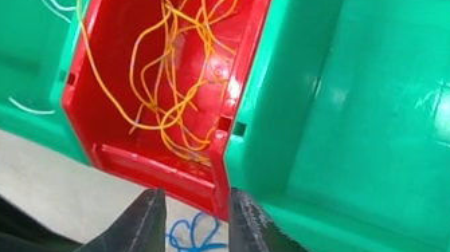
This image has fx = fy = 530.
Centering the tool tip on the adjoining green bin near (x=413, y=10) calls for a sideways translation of thirteen centimetres right.
